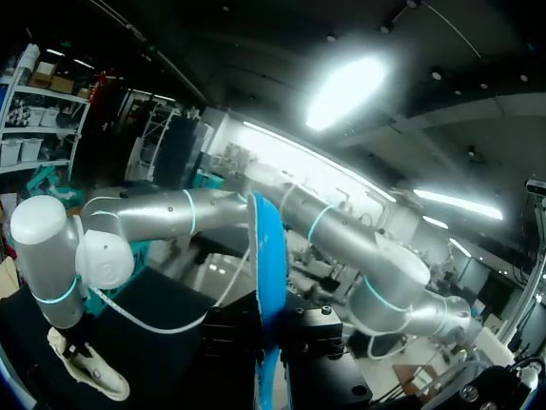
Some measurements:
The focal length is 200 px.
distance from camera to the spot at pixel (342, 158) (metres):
5.5
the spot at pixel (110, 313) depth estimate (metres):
0.4
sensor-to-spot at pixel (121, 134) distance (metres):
3.5
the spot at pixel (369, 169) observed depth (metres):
5.5
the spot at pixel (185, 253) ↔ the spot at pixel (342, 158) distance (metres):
5.2
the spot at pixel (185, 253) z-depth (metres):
1.4
